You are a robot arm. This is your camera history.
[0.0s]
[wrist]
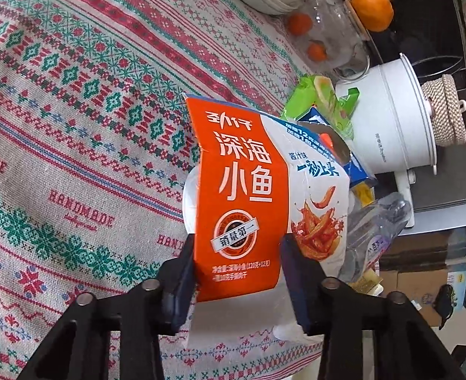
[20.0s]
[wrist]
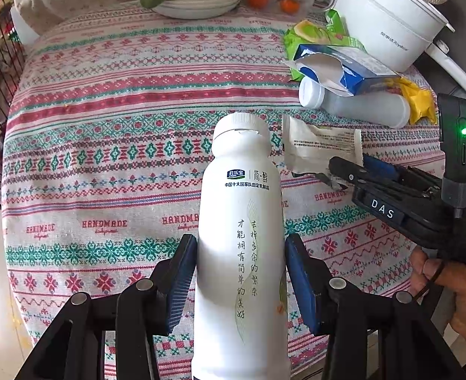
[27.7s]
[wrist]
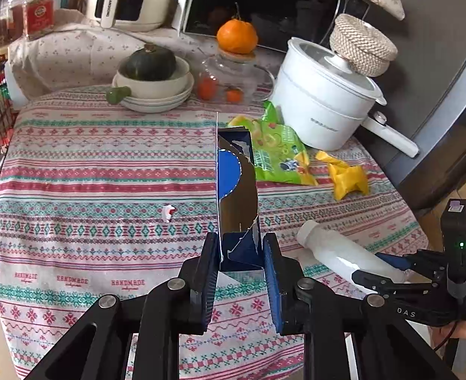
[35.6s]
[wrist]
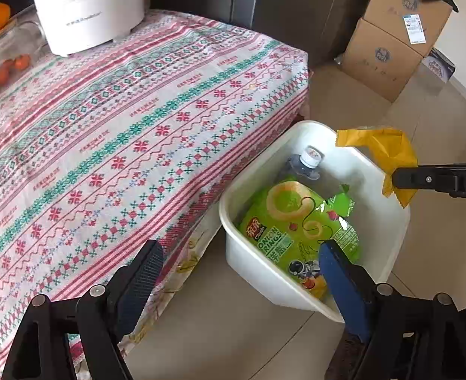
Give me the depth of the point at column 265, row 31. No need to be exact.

Approximately 461 mm

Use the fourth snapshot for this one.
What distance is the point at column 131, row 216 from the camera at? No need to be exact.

Approximately 178 mm

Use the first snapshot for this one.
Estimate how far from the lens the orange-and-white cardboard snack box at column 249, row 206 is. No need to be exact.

Approximately 103 mm

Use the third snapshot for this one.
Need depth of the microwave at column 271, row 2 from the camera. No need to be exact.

Approximately 383 mm

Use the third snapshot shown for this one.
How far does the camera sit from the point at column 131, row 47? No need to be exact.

Approximately 417 mm

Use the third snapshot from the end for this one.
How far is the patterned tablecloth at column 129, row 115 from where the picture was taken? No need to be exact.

Approximately 205 mm

